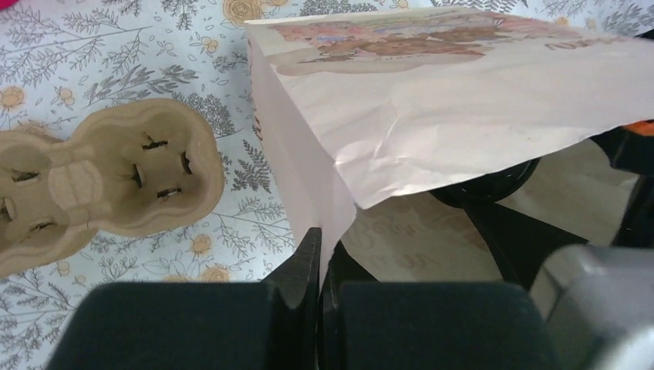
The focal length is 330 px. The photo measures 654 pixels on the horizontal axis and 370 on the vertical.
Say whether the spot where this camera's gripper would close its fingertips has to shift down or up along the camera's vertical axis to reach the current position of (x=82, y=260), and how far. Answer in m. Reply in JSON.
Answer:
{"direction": "down", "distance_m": 0.052}

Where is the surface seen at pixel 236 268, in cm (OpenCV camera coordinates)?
(-9.7, 8.4, 34.7)

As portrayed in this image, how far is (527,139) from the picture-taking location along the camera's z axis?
11.3 centimetres

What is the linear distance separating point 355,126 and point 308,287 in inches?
2.45

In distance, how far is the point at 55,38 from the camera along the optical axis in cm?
31.4

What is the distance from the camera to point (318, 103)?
13.7 cm

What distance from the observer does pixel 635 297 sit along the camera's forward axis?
0.199 feet

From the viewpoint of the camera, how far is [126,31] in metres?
0.33

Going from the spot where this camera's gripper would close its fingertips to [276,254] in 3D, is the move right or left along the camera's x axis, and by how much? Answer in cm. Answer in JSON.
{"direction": "left", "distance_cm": 5.3}

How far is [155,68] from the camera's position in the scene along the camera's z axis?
33.0 centimetres

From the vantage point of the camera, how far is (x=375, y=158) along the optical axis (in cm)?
10.6

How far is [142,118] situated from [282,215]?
0.16m

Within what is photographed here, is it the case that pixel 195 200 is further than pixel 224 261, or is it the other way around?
pixel 224 261

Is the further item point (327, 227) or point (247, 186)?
point (247, 186)

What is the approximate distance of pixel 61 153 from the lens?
25.5 cm

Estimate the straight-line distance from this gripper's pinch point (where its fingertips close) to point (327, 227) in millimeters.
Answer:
27

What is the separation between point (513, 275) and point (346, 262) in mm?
115

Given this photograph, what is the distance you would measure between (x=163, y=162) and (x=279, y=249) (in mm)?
143

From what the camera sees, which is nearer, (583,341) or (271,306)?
(271,306)

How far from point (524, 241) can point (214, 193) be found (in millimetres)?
225

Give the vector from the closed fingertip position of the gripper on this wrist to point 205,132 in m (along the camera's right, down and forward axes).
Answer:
(-0.099, -0.065, 0.124)

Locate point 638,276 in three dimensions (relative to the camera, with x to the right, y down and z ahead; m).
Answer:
(0.060, 0.017, 0.064)

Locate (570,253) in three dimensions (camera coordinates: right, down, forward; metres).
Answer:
(0.054, 0.015, 0.073)

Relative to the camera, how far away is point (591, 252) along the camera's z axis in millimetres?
72

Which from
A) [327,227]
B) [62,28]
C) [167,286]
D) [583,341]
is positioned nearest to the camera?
[167,286]

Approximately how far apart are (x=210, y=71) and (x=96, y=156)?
137 mm

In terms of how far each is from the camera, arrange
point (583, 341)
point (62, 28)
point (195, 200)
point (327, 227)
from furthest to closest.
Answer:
point (62, 28) > point (195, 200) > point (327, 227) > point (583, 341)
